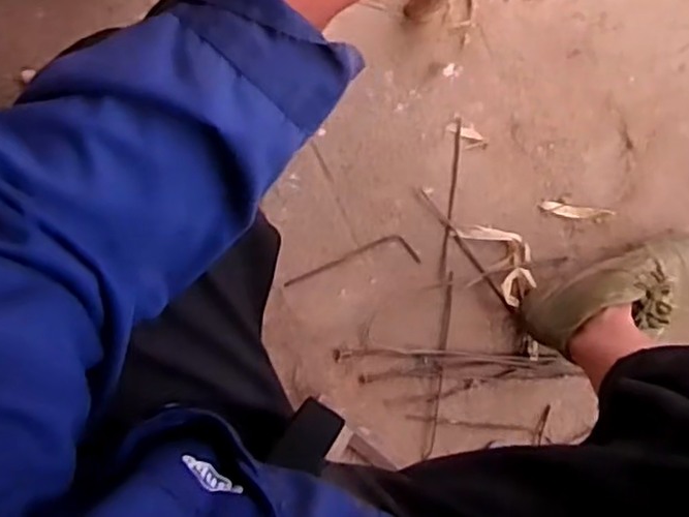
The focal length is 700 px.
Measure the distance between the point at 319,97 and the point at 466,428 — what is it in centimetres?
64.1

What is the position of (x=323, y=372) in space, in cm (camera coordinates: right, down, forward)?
(-2.6, 14.3, 87.2)

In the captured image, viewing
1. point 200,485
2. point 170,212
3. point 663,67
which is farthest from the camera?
point 663,67

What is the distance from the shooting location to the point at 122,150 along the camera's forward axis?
0.321 meters

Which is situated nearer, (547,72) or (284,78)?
(284,78)

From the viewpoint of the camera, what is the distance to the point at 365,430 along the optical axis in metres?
0.856

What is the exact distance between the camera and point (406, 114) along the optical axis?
85.4 cm

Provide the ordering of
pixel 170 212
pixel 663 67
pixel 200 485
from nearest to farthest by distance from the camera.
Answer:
pixel 200 485 → pixel 170 212 → pixel 663 67

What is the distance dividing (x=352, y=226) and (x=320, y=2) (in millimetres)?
561

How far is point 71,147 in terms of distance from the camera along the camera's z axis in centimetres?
32.4

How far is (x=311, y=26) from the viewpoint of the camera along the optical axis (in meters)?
0.310

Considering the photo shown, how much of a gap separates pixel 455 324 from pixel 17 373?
2.149 ft

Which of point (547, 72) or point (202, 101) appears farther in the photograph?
point (547, 72)

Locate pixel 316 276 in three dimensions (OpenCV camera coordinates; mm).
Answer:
(-35, 23, 869)

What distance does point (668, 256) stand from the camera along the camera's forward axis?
0.806m

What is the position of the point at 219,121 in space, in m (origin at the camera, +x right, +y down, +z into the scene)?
(-0.056, -0.061, 0.314)

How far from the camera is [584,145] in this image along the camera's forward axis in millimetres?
856

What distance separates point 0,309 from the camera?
0.273 meters

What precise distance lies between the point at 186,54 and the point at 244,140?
0.045 m

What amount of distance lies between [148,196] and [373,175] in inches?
21.48

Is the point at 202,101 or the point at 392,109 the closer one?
the point at 202,101

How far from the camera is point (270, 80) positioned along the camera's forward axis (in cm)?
31.5

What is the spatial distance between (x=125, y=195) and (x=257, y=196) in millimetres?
69
